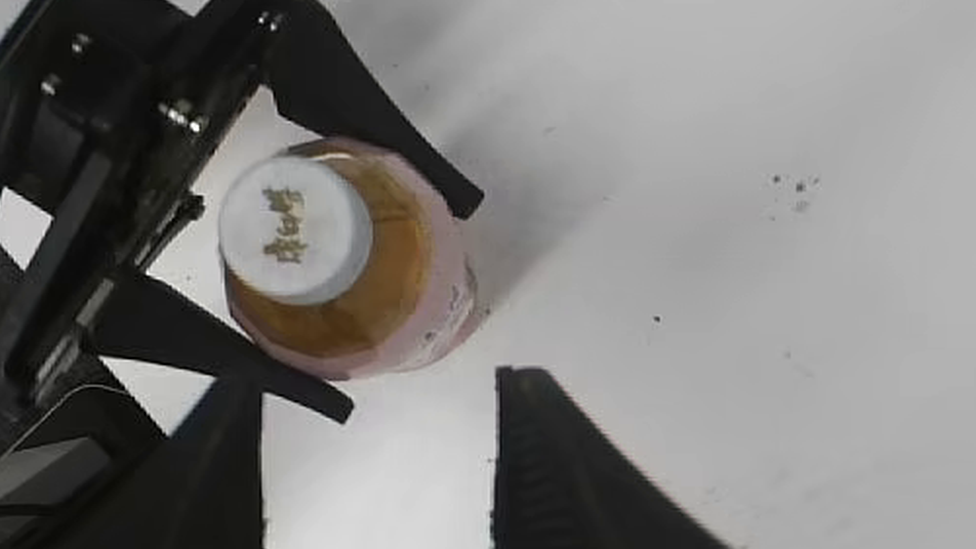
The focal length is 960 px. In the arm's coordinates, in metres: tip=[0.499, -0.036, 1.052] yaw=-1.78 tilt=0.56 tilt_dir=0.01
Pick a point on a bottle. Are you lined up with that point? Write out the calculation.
Bottle: at (348, 274)
Going straight down, the gripper lands at: (463, 386)
Error right in the image ≈ -0.016 m
Error up in the image ≈ 0.028 m
Image right, in the arm's axes = (cos(yaw), sin(yaw)) = (cos(-1.78), sin(-1.78)) = (-0.208, -0.978)
Image up, in the arm's axes = (-sin(yaw), cos(yaw)) = (0.978, -0.208)
Move = error right * image right + error up * image up = -0.016 * (-0.208, -0.978) + 0.028 * (0.978, -0.208) = (0.031, 0.010) m
New position = tip + move = (0.499, -0.036) + (0.031, 0.010) = (0.530, -0.026) m
Length of the move = sqrt(0.031^2 + 0.010^2) = 0.033 m
Lined up (within 0.02 m)? 0.033 >= 0.02, so no
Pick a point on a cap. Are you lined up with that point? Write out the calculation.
Cap: at (295, 223)
Going straight down, the gripper lands at: (463, 386)
Error right in the image ≈ -0.026 m
Error up in the image ≈ 0.039 m
Image right, in the arm's axes = (cos(yaw), sin(yaw)) = (cos(-1.78), sin(-1.78)) = (-0.208, -0.978)
Image up, in the arm's axes = (-sin(yaw), cos(yaw)) = (0.978, -0.208)
Move = error right * image right + error up * image up = -0.026 * (-0.208, -0.978) + 0.039 * (0.978, -0.208) = (0.044, 0.017) m
New position = tip + move = (0.499, -0.036) + (0.044, 0.017) = (0.543, -0.019) m
Length of the move = sqrt(0.044^2 + 0.017^2) = 0.047 m
Lined up (within 0.02 m)? 0.047 >= 0.02, so no
